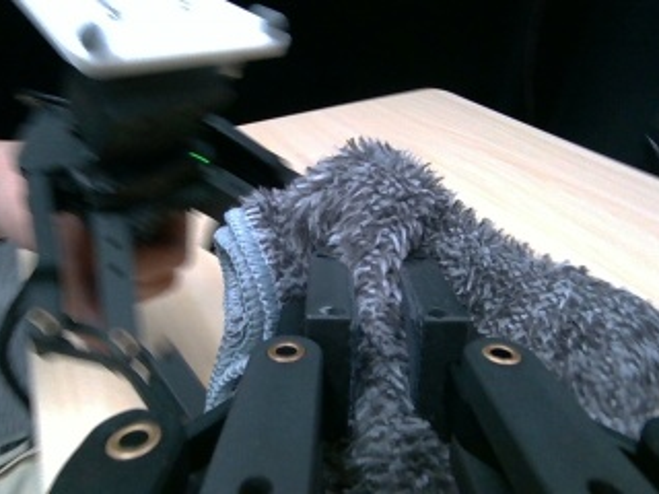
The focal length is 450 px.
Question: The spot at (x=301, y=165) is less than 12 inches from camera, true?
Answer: Nope.

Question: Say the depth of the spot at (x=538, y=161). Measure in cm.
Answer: About 51.8 centimeters.

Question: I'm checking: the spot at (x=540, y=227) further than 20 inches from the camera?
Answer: Nope.

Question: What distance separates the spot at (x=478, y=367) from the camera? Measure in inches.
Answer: About 2.5 inches.

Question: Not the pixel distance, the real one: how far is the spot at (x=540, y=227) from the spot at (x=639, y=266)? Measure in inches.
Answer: About 3.2 inches.

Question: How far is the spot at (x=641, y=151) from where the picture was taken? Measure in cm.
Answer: About 160.3 centimeters.

